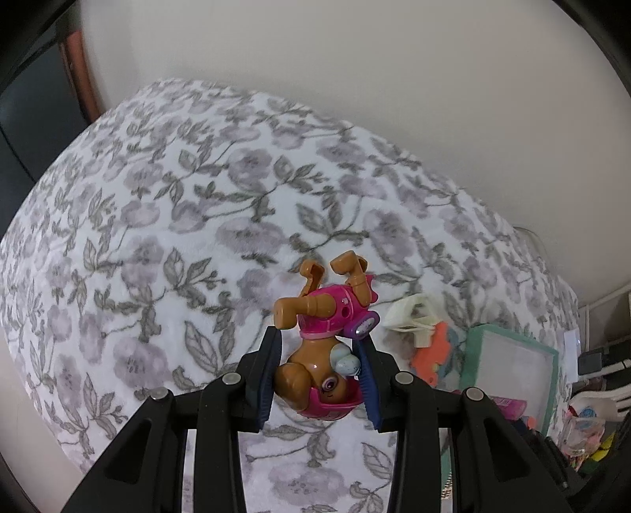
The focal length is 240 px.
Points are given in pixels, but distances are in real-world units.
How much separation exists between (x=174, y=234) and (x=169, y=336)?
118 mm

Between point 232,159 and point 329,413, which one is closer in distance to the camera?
point 329,413

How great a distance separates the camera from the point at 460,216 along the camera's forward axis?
1.076 ft

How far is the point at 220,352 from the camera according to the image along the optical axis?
0.699 ft

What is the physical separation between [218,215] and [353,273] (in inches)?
8.53

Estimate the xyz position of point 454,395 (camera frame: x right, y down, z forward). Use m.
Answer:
(0.049, 0.044, 0.067)

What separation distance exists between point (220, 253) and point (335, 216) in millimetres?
143

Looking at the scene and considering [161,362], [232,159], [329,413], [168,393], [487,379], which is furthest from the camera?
[232,159]

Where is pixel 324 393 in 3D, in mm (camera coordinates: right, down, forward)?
(4, 51, 92)

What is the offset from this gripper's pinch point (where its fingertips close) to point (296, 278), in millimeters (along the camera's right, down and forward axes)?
(-18, -27, 120)

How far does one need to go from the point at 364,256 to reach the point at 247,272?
13.1 centimetres

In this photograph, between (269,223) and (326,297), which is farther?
(269,223)

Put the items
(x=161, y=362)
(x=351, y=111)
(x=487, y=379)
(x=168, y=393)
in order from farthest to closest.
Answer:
(x=351, y=111) > (x=487, y=379) > (x=161, y=362) > (x=168, y=393)

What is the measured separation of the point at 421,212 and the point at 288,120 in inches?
10.63

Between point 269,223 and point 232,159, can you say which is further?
point 232,159

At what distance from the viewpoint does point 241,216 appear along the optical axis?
0.896 ft

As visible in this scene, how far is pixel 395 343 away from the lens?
24.2 cm

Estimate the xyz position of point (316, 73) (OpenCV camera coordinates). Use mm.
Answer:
(4, -363, 335)

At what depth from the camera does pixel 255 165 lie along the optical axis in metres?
0.31

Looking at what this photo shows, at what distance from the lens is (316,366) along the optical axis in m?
0.09

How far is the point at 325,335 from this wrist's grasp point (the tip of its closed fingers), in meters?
0.03

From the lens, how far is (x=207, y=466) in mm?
39

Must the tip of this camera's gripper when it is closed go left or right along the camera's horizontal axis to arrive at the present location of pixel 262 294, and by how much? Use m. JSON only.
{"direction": "left", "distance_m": 0.053}

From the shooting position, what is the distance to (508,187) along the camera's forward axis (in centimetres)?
32.8

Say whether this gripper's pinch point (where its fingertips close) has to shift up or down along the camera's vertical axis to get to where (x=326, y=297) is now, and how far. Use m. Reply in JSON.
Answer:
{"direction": "up", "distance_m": 0.024}

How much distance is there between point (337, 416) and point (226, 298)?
17.3 cm

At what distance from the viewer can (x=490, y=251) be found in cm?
31.4
